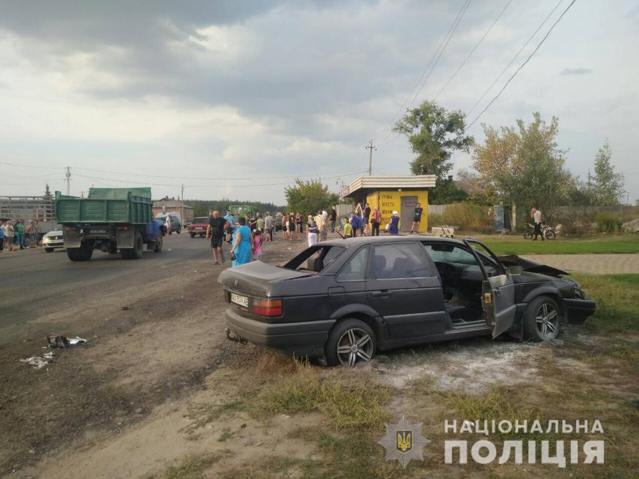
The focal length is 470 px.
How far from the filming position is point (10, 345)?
6.14 m

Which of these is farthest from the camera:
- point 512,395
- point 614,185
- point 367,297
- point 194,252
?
point 614,185

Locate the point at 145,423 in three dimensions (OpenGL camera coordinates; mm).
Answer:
(-1473, -1558, -3947)

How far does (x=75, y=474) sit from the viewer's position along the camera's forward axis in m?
3.20

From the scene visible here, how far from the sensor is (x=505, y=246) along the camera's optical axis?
19109 millimetres

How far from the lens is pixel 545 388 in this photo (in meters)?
4.24

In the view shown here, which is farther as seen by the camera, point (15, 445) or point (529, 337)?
point (529, 337)

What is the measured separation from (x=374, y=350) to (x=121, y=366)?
2925 mm

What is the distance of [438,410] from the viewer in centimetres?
383

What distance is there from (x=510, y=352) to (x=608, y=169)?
156 feet

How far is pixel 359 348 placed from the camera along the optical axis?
4973 mm

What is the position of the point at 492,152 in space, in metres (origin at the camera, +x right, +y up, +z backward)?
(16.39, 8.24, -44.06)

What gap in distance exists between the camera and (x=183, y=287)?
36.3 feet

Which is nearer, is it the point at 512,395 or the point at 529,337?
the point at 512,395

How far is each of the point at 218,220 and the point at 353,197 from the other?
27.4 meters

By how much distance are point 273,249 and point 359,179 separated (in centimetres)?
1131

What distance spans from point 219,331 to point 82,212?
11.8 metres

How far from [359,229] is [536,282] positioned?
1777 cm

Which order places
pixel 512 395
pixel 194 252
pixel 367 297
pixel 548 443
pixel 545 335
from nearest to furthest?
1. pixel 548 443
2. pixel 512 395
3. pixel 367 297
4. pixel 545 335
5. pixel 194 252

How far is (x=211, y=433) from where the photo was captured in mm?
3615

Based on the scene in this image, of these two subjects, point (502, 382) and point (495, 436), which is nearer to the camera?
point (495, 436)

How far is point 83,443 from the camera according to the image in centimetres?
363

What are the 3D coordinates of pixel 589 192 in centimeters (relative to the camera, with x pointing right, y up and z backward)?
(2480, 433, -4278)
